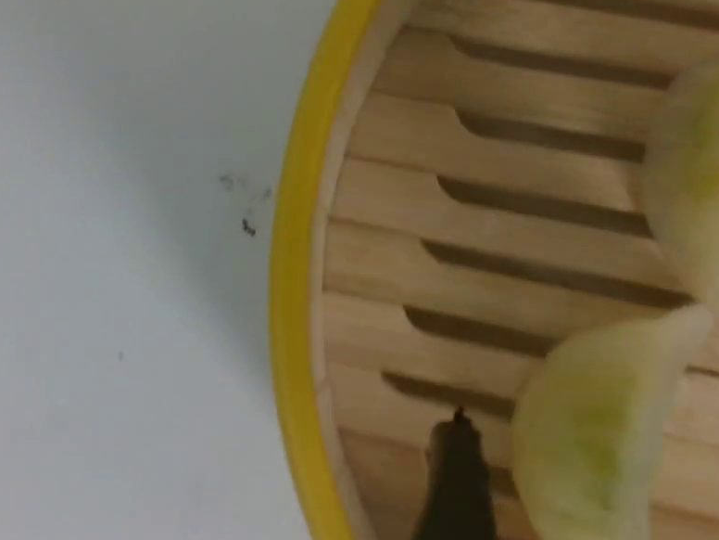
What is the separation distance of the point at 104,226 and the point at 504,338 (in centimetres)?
10.1

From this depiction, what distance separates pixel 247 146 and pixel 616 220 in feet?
0.284

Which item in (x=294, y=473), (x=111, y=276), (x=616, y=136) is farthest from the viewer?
(x=111, y=276)

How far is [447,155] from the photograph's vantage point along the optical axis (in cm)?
16.3

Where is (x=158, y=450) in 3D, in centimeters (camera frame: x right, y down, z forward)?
(-4.8, 4.3, 19.9)

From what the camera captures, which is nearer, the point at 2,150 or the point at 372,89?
the point at 372,89

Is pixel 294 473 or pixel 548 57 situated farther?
pixel 548 57

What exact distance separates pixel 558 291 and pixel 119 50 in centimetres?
11.9

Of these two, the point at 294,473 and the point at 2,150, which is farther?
the point at 2,150

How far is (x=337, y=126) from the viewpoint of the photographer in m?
0.144

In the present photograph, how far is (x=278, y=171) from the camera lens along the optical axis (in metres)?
0.198

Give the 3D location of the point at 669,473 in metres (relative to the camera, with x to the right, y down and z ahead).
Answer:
(0.057, 0.038, 0.158)

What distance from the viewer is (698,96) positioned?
151 mm

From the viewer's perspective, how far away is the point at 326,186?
0.485 ft

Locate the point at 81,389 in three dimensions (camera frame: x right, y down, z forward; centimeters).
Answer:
(-6.7, 2.9, 20.1)

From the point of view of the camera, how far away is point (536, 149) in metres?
0.162

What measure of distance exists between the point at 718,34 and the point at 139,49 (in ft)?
0.416

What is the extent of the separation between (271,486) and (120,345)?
1.94 inches

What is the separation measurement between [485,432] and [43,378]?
0.109m

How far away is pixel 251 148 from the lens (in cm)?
19.9

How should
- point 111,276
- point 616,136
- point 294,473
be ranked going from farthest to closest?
point 111,276
point 616,136
point 294,473

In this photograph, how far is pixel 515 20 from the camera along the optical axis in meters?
0.163

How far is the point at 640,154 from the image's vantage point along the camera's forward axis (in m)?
0.160
